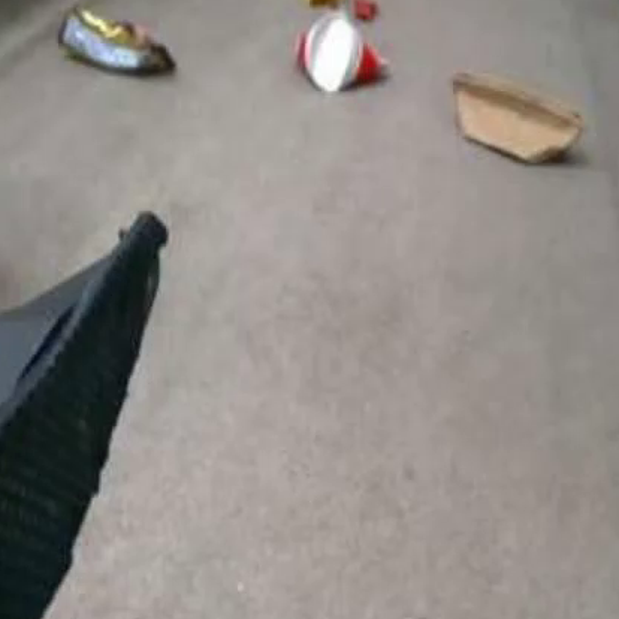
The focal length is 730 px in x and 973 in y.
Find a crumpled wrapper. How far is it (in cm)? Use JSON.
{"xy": [114, 41], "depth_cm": 114.4}
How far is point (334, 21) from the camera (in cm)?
116.3
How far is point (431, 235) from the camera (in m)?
0.860
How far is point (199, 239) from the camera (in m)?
0.819
